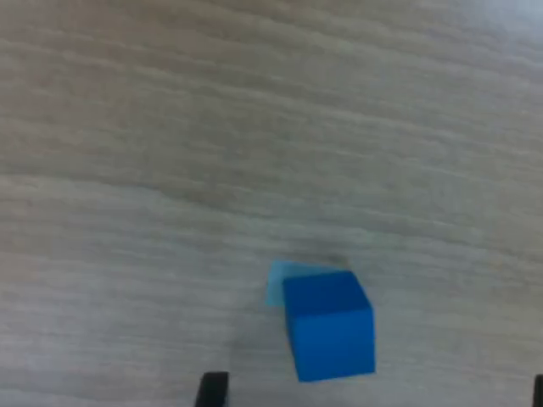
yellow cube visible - 0.
measured depth of the blue cube - 16.2 cm.
